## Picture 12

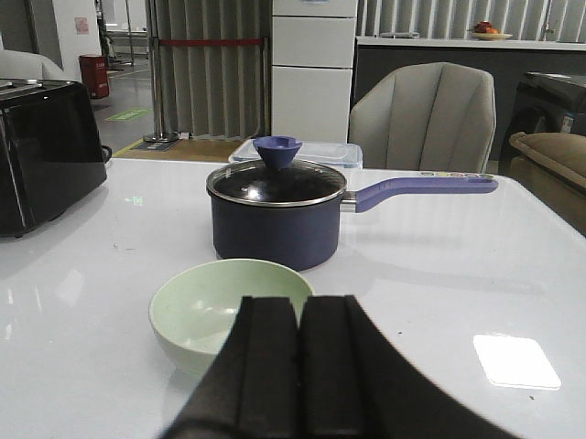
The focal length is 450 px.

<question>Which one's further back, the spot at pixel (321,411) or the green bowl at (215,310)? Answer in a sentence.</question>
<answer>Of the spot at pixel (321,411) and the green bowl at (215,310), the one farther from the camera is the green bowl at (215,310).</answer>
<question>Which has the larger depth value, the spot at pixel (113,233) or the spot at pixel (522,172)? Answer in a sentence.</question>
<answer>Between the spot at pixel (113,233) and the spot at pixel (522,172), the greater distance from the camera belongs to the spot at pixel (522,172).</answer>
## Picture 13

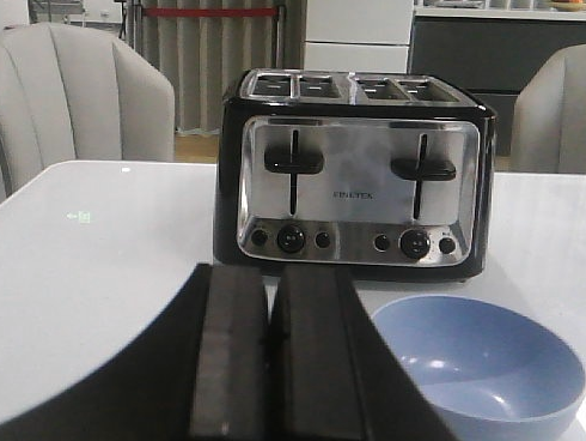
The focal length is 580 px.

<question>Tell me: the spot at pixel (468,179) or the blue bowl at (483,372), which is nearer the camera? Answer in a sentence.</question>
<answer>The spot at pixel (468,179) and the blue bowl at (483,372) differ in depth, and the closer of them is the blue bowl at (483,372).</answer>
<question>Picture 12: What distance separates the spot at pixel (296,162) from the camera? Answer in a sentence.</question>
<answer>Along the camera's viewing axis, the spot at pixel (296,162) is 593 millimetres out.</answer>
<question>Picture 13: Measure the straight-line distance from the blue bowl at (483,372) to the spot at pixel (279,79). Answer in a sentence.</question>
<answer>distance from the blue bowl at (483,372) to the spot at pixel (279,79) is roughly 379 millimetres</answer>
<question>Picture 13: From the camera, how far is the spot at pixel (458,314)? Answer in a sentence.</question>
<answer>Seen from the camera, the spot at pixel (458,314) lies at a depth of 448 millimetres.</answer>
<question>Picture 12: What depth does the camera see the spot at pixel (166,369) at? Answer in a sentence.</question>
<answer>The scene depth at the spot at pixel (166,369) is 378 millimetres.</answer>
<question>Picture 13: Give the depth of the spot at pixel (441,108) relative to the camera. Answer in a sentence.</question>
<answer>The z-distance from the camera to the spot at pixel (441,108) is 516 millimetres.</answer>
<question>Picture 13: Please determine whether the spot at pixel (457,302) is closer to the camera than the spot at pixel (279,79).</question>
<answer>Yep</answer>
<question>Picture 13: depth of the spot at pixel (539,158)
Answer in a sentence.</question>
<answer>Relative to the camera, the spot at pixel (539,158) sits at a depth of 1717 millimetres.</answer>
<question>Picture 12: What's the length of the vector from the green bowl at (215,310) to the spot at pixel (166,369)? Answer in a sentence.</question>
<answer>The vector from the green bowl at (215,310) to the spot at pixel (166,369) has a length of 86 millimetres.</answer>
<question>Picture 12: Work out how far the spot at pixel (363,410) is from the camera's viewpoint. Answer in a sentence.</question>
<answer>From the look of it, the spot at pixel (363,410) is 78 millimetres from the camera.</answer>
